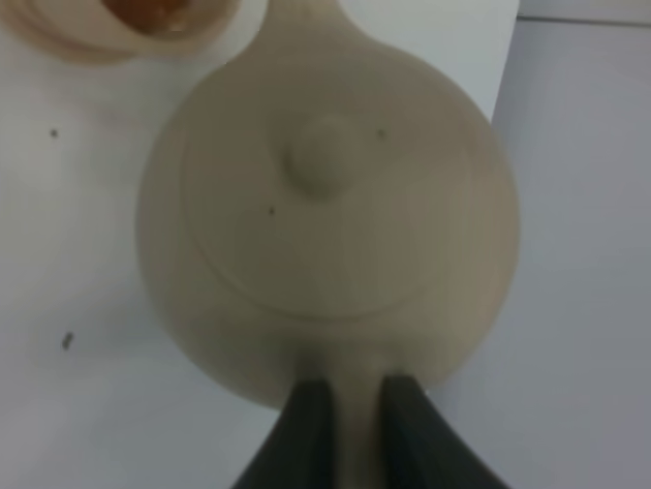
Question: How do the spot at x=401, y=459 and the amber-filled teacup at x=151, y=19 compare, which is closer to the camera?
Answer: That would be the spot at x=401, y=459.

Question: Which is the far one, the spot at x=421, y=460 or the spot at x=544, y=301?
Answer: I think the spot at x=544, y=301.

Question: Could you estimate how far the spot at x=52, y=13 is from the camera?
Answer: It's about 0.179 meters away.

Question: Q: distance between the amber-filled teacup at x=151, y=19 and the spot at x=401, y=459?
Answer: 0.168 meters

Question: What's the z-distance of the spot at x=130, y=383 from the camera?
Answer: 0.256 meters, roughly.

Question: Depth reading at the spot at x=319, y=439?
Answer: I'd estimate 0.092 meters.

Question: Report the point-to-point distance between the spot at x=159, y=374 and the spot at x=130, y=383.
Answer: Just about 0.013 meters.

